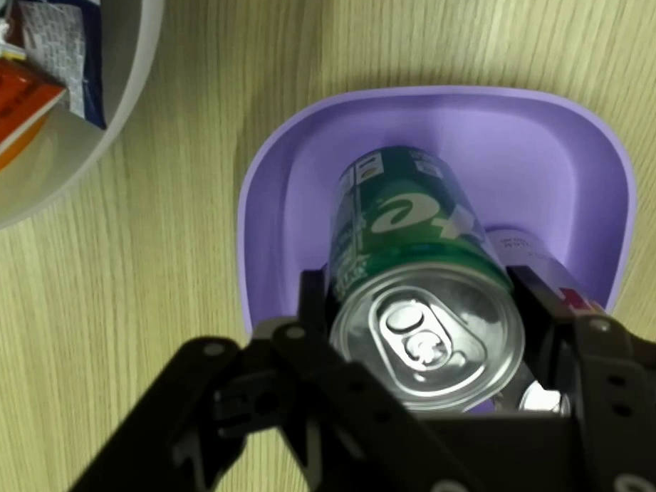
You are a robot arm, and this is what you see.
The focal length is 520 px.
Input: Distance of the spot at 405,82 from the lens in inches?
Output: 9.6
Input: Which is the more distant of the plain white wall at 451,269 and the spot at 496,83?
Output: no plain white wall visible
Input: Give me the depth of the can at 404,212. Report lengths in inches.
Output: 6.3
